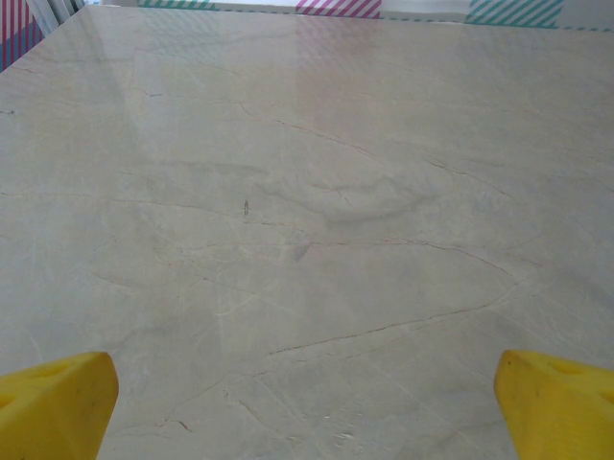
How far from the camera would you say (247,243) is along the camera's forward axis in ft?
0.614

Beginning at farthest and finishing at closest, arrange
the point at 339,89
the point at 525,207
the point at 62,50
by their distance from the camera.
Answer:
the point at 62,50 → the point at 339,89 → the point at 525,207

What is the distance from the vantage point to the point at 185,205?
20.4cm

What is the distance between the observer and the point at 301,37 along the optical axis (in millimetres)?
337

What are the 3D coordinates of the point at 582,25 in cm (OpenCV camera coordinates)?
(28.0, -20.6, 37.2)

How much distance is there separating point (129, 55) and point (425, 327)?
0.316 meters

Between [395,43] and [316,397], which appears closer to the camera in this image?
[316,397]

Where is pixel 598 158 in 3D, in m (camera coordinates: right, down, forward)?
(0.184, -0.045, 0.232)

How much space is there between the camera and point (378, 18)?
1.272ft

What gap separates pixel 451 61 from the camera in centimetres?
31.0

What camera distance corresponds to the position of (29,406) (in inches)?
2.63

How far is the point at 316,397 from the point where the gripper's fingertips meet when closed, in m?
0.056

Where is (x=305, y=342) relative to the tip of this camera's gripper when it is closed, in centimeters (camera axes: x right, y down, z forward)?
(0.1, 1.1, 6.2)

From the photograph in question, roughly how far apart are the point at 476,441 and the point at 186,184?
0.182 meters

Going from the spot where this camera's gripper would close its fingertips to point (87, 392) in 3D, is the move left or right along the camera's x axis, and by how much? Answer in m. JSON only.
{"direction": "left", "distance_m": 0.049}

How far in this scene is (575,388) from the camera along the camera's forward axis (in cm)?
7.0

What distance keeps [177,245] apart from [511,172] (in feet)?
0.640

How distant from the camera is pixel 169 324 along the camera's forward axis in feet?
0.524

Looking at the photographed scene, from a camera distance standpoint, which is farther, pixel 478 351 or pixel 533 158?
pixel 533 158

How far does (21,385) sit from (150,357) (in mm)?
79

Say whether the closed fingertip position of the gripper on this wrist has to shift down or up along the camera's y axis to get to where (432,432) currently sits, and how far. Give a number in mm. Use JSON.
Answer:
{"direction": "down", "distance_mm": 37}

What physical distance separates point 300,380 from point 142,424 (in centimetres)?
5.9

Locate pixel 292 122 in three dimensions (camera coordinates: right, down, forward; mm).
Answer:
(-6, -73, 253)

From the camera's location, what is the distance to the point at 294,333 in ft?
0.517

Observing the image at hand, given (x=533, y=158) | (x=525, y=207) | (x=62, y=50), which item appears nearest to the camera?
(x=525, y=207)

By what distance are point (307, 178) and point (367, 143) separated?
0.169 ft

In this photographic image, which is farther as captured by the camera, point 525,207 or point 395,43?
point 395,43
